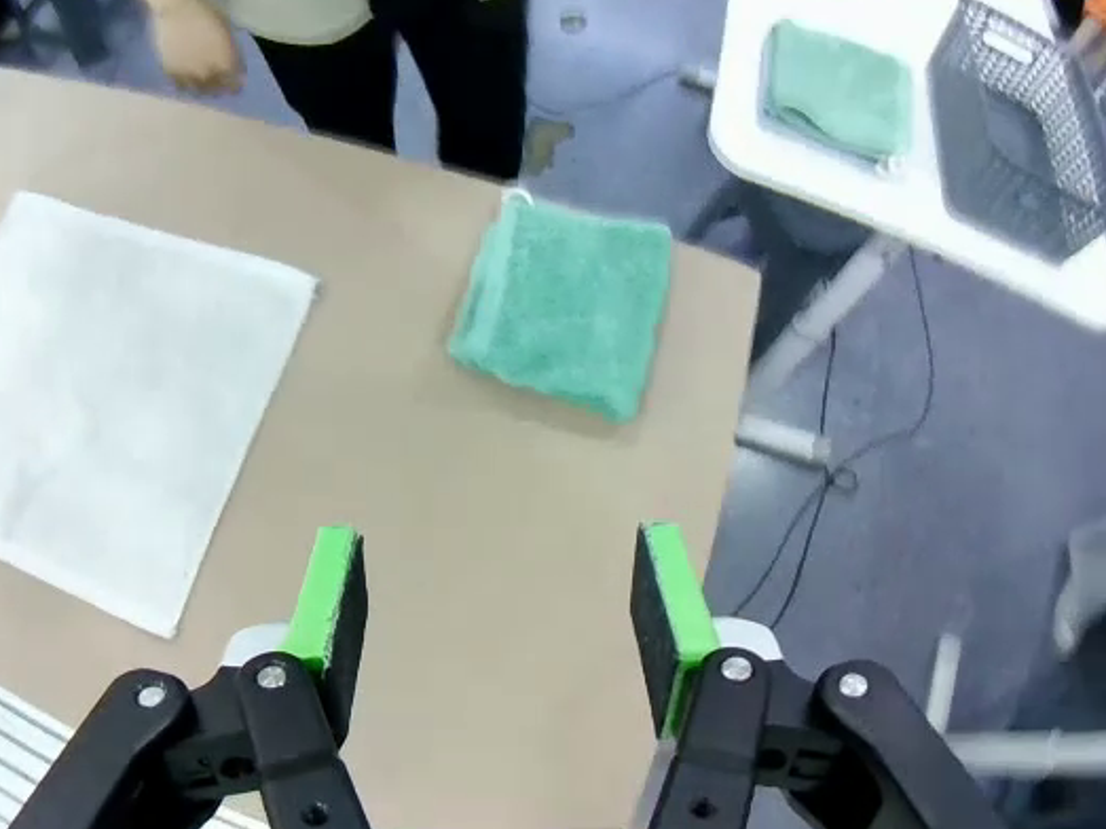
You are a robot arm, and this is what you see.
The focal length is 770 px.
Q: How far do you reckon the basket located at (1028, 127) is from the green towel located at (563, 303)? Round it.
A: Straight line: 77 centimetres.
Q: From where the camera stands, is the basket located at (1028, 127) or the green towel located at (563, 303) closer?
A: The green towel, by the look of it.
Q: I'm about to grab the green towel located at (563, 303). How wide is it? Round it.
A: Around 17 centimetres across.
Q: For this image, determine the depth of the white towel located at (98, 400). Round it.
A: Looks like 62 centimetres.
